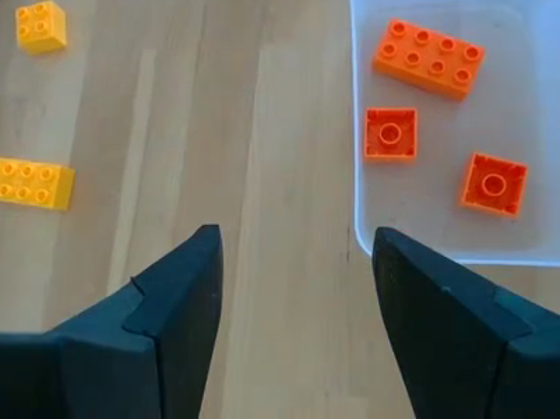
[request] To drag a cursor across this photo from the four-stud red-orange block at (391,123) to the yellow brick at (23,182), which way would you move the mouse, right or left?
[reply] left
[request] If the yellow brick at (23,182) got shoved toward the eight-stud orange block at (426,57), would it move to the right from the camera's view?
[reply] yes
